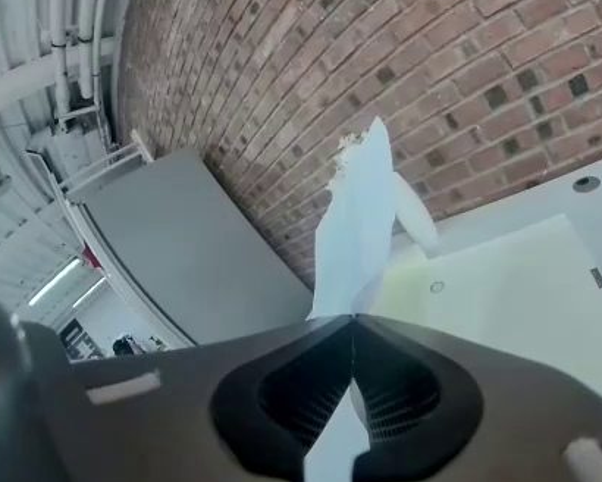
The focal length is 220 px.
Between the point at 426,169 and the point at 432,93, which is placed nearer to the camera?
the point at 432,93

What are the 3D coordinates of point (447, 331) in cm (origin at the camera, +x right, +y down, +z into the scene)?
(22.6, 15.6, 30.0)

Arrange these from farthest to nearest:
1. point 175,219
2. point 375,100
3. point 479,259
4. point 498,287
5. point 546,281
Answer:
point 175,219 → point 375,100 → point 479,259 → point 498,287 → point 546,281

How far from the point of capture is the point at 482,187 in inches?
16.58

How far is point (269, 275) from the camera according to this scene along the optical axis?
40.10 inches

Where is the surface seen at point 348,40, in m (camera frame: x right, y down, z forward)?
(0.087, -0.474, 0.396)

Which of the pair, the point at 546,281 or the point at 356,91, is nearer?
the point at 546,281

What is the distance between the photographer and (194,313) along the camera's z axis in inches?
31.78

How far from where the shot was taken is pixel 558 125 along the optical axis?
8.82 inches

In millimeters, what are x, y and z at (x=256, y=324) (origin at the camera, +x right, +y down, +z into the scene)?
(-190, 340, 924)

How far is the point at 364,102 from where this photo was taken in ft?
1.558

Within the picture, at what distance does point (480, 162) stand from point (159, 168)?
111.1 centimetres

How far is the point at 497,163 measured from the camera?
14.37 inches

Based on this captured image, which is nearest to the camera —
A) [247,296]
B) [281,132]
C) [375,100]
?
[375,100]

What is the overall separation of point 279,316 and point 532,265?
92.6 cm

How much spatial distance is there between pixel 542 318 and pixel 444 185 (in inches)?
15.85

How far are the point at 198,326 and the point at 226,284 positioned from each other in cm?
19.1

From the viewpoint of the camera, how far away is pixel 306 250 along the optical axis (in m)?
1.033

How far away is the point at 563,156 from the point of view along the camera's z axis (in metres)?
0.250

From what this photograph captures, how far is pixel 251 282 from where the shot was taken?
0.964m

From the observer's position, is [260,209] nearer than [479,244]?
No

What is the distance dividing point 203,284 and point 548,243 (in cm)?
100.8

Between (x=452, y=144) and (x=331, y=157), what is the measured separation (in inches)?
13.98
